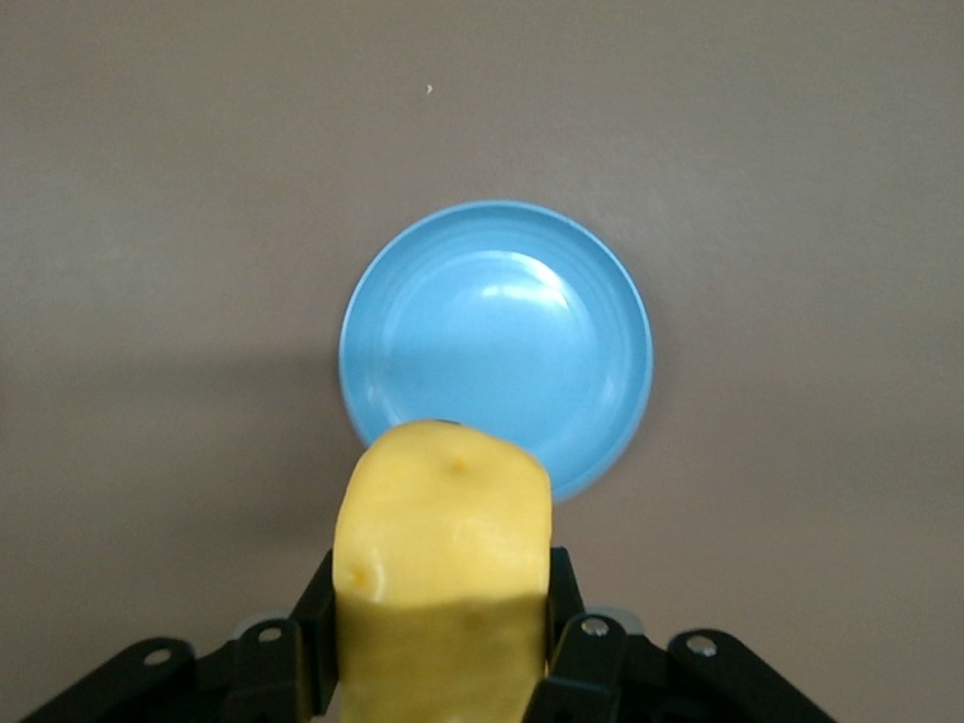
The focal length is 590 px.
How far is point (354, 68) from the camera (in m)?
0.370
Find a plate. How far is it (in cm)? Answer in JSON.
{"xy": [497, 320], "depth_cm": 38.2}
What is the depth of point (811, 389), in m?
0.389
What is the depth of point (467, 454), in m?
0.145
